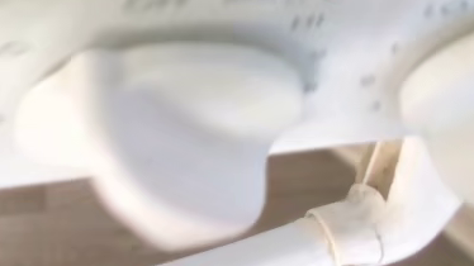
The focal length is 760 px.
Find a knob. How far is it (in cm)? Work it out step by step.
Pixel: (170, 124)
Opposite edges: (117, 216), (187, 43)
Apparent size = √((187 − 117)² + (216 − 43)²) = 187 px
Actual size ≈ 2.9 cm
Depth = focal length × actual size ÷ apparent size = 760 × 2.9 ÷ 187 = 11.8 cm
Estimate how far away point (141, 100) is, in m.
0.113
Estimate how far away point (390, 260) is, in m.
0.226
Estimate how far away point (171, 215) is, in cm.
11.9
